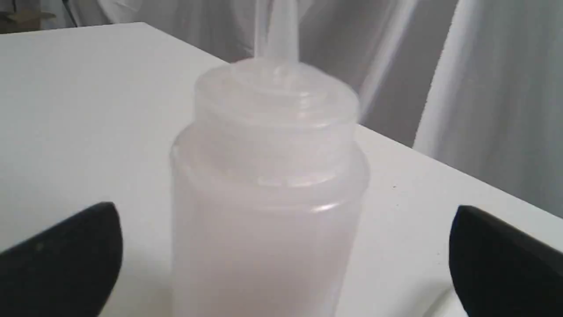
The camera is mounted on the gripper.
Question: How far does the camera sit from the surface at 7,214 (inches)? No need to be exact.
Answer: It's 11 in away.

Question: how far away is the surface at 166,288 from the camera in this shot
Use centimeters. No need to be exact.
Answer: Approximately 26 cm.

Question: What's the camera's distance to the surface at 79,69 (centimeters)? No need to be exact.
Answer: 54 cm from the camera.

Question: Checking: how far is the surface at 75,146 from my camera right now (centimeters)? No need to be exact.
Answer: 38 cm.

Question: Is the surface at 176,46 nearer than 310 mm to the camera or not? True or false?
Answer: false

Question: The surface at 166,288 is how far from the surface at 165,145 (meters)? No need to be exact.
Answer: ~0.19 m

